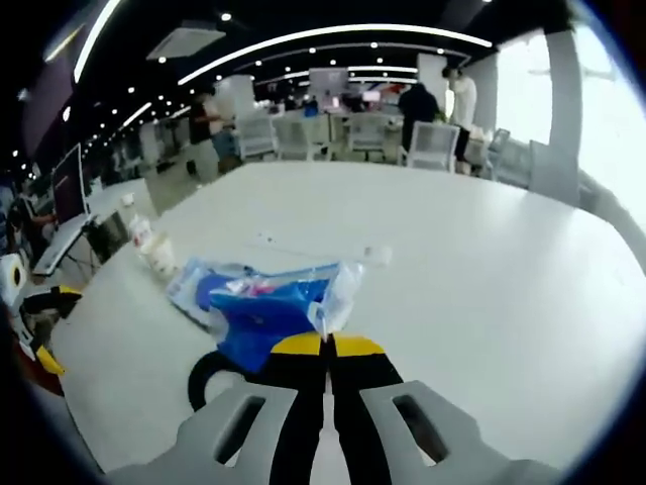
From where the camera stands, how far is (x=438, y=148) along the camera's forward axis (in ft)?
5.309

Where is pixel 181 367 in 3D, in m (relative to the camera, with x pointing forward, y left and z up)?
(0.193, 0.190, -0.168)

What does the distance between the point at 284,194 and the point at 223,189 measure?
281mm

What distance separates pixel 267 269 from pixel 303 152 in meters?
2.015

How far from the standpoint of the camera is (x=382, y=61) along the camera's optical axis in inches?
157.83

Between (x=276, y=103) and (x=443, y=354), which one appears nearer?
(x=443, y=354)

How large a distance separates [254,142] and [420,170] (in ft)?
7.798

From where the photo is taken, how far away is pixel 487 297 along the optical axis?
255 millimetres

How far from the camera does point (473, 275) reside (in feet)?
0.973

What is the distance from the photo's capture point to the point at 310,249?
1.277 feet

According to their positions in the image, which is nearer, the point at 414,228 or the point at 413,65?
the point at 414,228

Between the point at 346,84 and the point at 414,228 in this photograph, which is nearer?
the point at 414,228

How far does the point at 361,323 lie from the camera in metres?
0.254

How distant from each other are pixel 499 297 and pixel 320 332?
317 millimetres

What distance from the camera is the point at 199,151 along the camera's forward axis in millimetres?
3524

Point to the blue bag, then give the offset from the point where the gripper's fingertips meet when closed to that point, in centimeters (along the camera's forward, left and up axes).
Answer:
[267,317], offset (0.2, 5.0, 0.3)

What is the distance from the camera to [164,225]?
0.523 m

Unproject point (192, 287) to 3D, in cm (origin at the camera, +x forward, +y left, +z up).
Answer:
(30.5, 22.9, -8.3)
